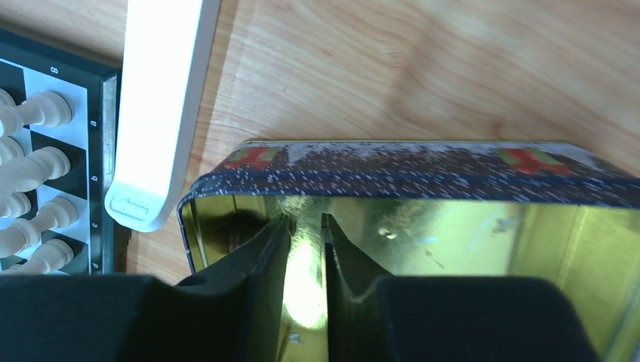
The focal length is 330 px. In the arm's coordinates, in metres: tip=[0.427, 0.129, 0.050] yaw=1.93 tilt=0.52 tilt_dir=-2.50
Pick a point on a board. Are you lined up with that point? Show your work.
Board: pixel (41, 68)
Spot straight below the gripper: (311, 203)
Gap right in the picture ≈ -0.125 m
Gap up in the picture ≈ 0.066 m
Picture right, in the arm's axes = (cos(yaw), sin(yaw)) = (cos(1.93), sin(1.93)) = (-0.352, 0.936)
Picture up, in the arm's axes = (-sin(yaw), cos(yaw)) = (-0.936, -0.352)
Move = gap right × picture right + gap up × picture up = -0.125 × (-0.352, 0.936) + 0.066 × (-0.936, -0.352) = (-0.018, -0.140) m
Target = tip + move = (0.427, 0.129) + (-0.018, -0.140) = (0.409, -0.011) m
Distance to move = √((-0.018)² + (-0.140)²) = 0.141 m
Lined up (within 0.02 m)? 0.141 ≥ 0.02, so no
